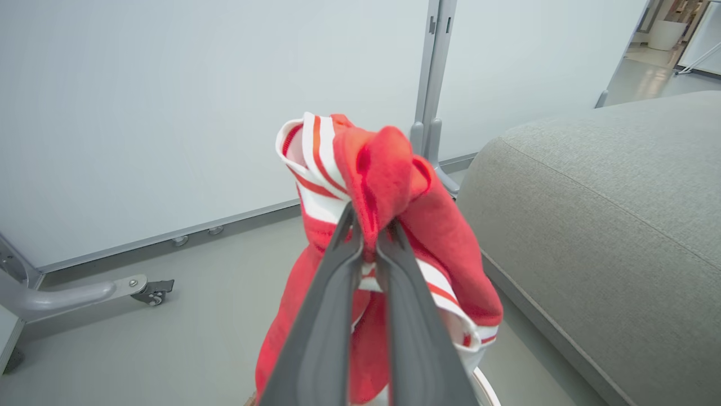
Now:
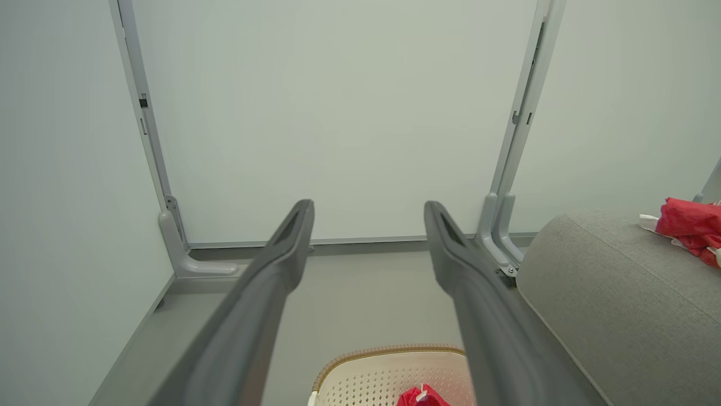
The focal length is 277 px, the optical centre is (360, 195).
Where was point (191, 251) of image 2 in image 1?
[46, 277]
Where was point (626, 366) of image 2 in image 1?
[581, 299]
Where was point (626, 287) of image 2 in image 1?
[578, 216]
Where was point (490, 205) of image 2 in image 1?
[417, 136]
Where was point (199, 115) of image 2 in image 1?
out of view
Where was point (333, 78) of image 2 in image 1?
out of view
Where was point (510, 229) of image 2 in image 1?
[440, 158]
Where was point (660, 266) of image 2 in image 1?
[612, 186]
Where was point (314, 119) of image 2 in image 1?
[157, 55]
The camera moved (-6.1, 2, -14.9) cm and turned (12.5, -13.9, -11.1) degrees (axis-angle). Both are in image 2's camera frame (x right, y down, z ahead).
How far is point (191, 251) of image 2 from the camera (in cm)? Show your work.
In image 1: (46, 277)
Lens distortion: too large to triangulate
Estimated depth ≈ 83.1 cm
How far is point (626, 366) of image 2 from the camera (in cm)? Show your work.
In image 1: (581, 299)
Lens distortion: too large to triangulate
Estimated depth ≈ 40.3 cm
